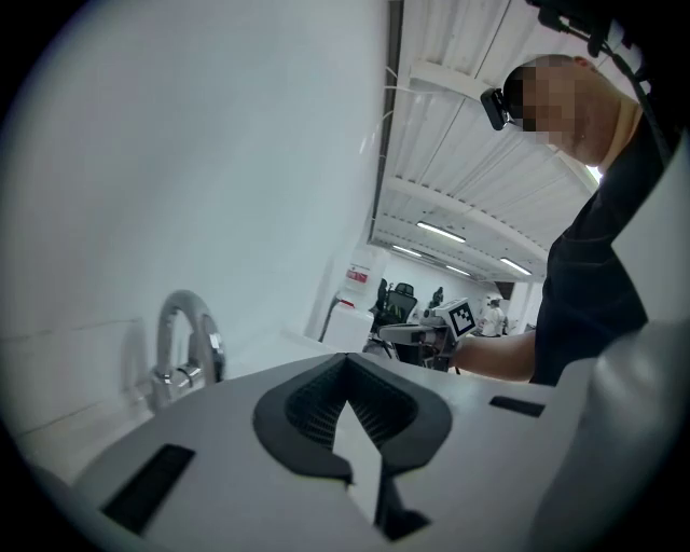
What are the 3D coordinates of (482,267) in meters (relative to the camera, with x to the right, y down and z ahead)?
(4.971, -0.294, 4.895)

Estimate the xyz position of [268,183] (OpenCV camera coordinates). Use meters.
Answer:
(-0.192, -0.231, 0.352)

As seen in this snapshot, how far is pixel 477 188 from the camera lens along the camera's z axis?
190.0cm

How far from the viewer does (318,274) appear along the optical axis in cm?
108.2

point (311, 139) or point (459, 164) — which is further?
point (459, 164)

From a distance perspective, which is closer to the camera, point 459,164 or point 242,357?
point 242,357

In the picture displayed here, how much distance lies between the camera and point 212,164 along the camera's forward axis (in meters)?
0.195

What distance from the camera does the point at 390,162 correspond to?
6.623ft

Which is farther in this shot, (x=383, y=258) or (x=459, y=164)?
(x=459, y=164)

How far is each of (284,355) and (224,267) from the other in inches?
15.13

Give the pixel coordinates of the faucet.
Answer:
(185, 346)

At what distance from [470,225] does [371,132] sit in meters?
3.246

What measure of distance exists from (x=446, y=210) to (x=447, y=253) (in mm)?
2735

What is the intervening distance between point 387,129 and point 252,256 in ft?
6.755

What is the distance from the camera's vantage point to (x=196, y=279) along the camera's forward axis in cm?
24.3

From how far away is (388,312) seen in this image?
8.467 ft

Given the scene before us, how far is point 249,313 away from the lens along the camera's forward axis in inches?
17.60

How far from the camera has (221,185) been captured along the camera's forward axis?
23.1cm
